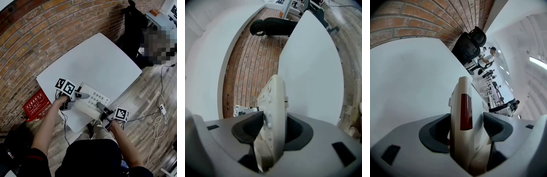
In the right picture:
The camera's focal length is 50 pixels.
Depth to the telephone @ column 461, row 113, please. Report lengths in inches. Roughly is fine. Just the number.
2

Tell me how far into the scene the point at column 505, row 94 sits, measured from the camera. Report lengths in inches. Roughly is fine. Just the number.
134

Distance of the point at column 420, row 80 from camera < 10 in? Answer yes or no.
Yes.

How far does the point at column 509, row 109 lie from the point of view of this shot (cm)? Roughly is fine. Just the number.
17

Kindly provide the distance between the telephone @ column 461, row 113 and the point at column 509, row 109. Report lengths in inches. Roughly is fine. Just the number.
10

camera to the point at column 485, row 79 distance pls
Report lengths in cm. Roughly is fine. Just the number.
472

